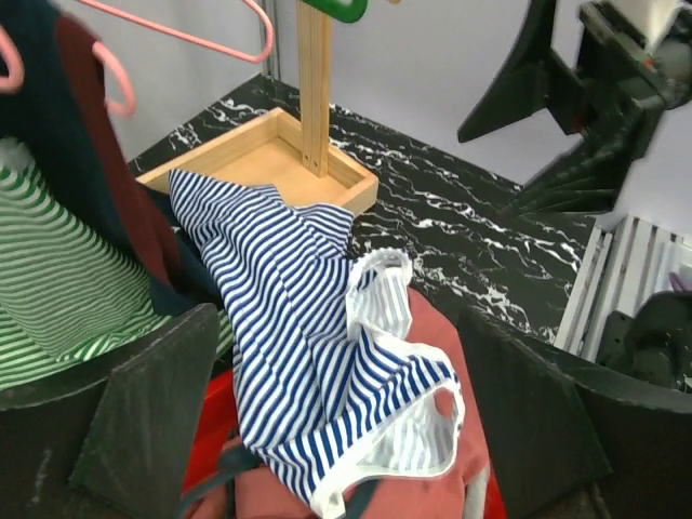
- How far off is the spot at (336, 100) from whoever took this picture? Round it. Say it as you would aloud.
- Eighty-three centimetres.
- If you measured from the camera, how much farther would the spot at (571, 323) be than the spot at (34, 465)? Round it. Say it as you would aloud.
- Fifty-one centimetres.
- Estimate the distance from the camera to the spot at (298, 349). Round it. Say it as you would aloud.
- Thirty-eight centimetres.
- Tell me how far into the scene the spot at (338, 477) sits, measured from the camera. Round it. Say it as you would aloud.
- Thirty-one centimetres.
